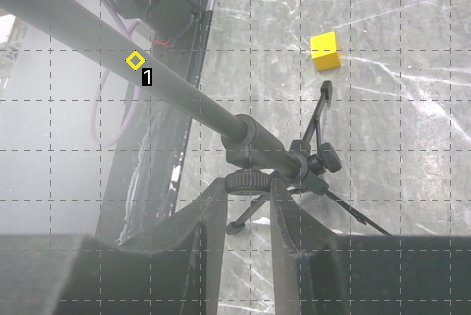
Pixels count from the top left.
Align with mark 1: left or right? left
